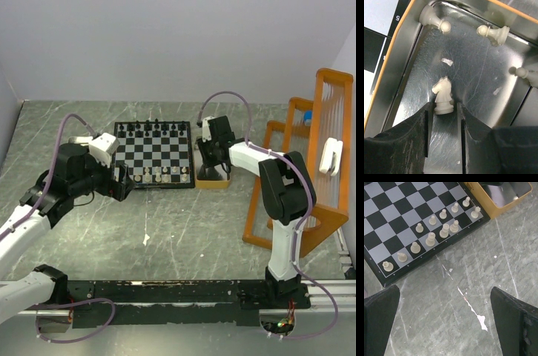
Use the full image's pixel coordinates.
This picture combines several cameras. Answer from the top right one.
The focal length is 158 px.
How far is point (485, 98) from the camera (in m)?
0.152
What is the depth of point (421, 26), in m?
0.135
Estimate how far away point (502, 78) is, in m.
0.148
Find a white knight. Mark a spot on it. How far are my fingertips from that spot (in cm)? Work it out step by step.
Where the fingertips would meet: at (445, 106), depth ≈ 14.9 cm
White knight: at (443, 95), depth ≈ 14.3 cm
Forward = object depth - fingertip depth = 14.3 - 14.9 = -0.6 cm
Right of the fingertips ≈ -0.2 cm
Down from the fingertips ≈ -1.0 cm
Straight-line distance = √(forward² + right² + down²) = √((-0.6)² + (-0.2)² + (-1.0)²) = 1.2 cm
